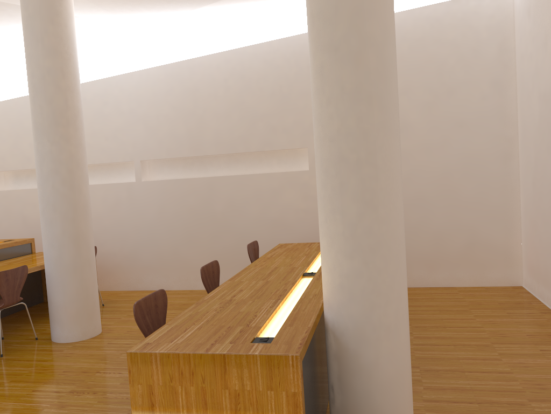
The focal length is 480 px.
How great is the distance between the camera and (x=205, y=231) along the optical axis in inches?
230

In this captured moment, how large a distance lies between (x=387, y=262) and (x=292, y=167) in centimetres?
361

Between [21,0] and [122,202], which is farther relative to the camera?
[122,202]

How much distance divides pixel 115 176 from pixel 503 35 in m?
4.87

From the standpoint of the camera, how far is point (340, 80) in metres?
2.20

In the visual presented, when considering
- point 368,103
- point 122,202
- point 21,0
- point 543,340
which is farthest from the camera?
point 122,202

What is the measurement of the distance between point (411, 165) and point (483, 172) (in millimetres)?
742

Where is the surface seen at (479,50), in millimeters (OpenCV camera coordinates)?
(2150, -1646, 5024)

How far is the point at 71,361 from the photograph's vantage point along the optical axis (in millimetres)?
3690

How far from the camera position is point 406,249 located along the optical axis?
17.5ft

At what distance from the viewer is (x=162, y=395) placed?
204 cm

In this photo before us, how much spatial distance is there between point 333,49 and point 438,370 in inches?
85.0

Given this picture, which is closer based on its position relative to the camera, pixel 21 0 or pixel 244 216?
pixel 21 0

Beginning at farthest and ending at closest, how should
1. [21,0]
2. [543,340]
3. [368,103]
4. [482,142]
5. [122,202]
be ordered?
[122,202], [482,142], [21,0], [543,340], [368,103]

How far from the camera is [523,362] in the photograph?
3.15 metres

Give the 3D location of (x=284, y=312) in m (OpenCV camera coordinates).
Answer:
(0.05, 0.57, 2.58)

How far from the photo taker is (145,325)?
2.63 m

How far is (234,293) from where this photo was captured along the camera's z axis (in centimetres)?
300

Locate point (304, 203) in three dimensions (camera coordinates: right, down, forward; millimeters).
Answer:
(341, -41, 5544)

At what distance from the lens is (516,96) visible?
4980 mm

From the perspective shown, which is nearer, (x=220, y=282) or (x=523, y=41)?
(x=523, y=41)

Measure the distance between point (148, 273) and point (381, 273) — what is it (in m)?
4.38

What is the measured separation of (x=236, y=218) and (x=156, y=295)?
9.68ft
